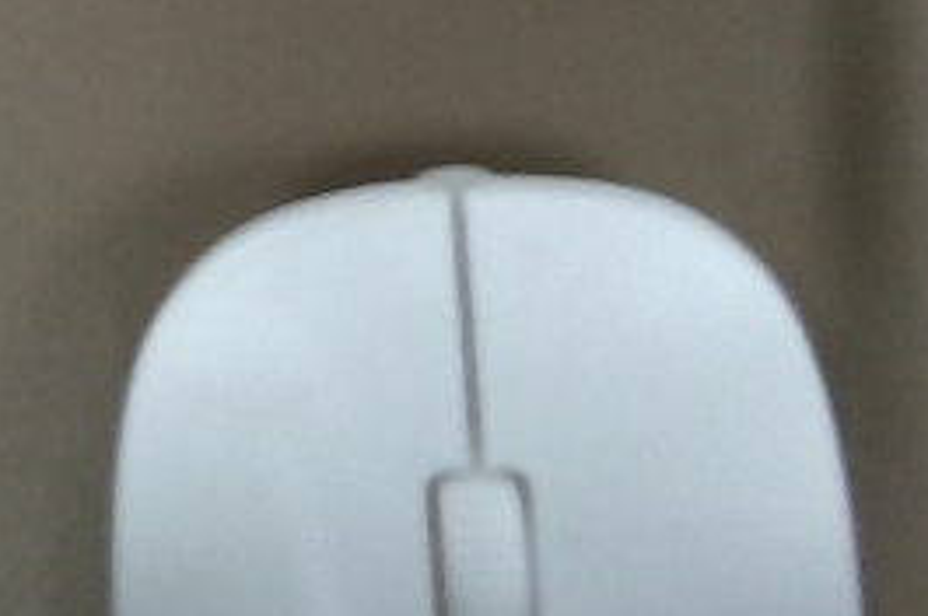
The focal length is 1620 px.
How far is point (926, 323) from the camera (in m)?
0.136
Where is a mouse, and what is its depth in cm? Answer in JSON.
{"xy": [485, 603], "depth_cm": 12.4}
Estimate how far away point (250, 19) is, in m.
0.131
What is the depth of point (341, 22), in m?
0.131
